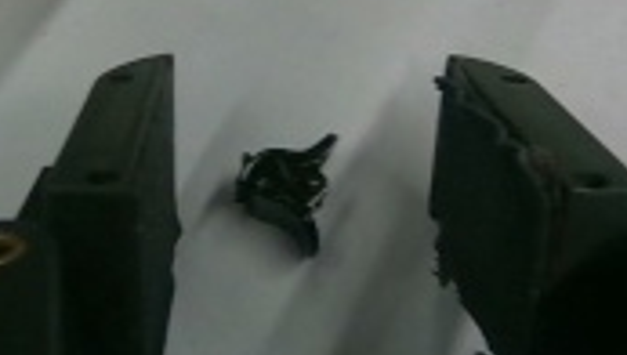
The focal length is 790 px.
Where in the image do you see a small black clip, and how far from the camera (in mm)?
(291, 193), 109 mm

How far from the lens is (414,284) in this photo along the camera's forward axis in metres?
0.11

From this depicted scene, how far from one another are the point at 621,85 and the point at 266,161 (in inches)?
2.20

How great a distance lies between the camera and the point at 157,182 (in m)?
0.08

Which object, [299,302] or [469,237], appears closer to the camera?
[469,237]

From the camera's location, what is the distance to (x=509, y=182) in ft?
0.26

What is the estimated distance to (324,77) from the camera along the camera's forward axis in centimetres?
12.1

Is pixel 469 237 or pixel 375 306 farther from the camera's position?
pixel 375 306

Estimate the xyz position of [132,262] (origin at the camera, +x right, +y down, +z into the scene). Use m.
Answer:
(-0.017, 0.008, 0.072)

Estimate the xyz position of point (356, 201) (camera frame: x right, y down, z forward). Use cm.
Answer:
(0.6, 0.3, 11.5)

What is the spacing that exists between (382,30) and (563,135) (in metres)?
0.05

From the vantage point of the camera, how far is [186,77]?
4.75 inches

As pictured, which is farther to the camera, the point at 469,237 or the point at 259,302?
the point at 259,302

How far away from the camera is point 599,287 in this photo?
0.08 meters

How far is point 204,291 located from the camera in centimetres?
11.0

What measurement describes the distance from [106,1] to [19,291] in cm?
7.3

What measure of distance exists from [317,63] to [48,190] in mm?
61

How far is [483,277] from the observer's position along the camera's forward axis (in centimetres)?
8.6
